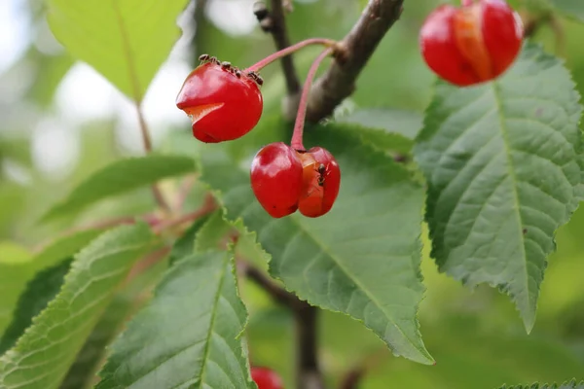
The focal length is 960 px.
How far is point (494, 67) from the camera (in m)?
0.196
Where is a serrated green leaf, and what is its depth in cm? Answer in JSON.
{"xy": [502, 175], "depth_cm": 23.9}
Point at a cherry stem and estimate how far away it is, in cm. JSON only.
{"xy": [305, 101], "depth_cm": 22.2}
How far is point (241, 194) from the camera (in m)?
0.252
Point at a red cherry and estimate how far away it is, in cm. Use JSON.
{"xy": [220, 101], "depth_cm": 20.2}
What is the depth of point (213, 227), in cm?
25.5
